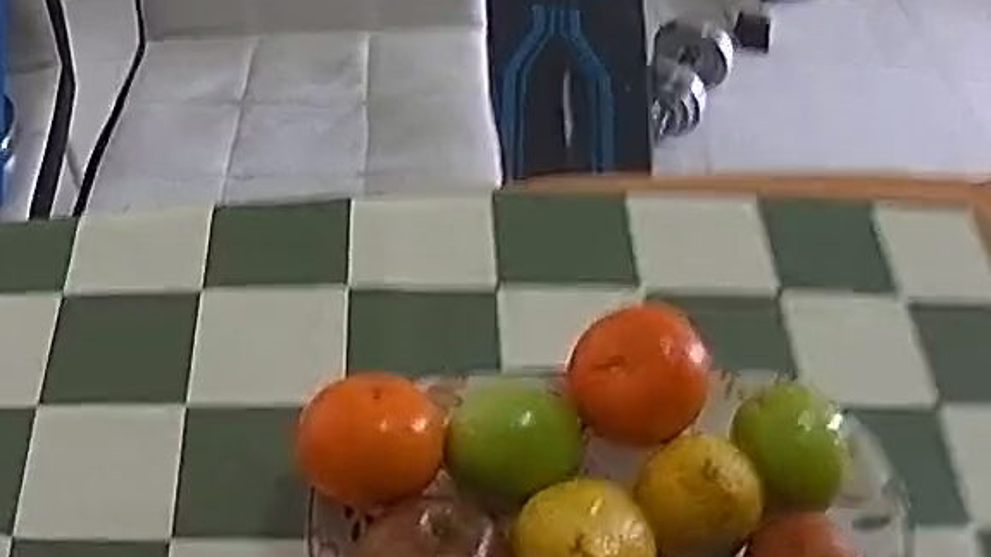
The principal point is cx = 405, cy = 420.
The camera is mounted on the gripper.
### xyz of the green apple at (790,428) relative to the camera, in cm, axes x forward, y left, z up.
(45.5, -16.6, 0.4)

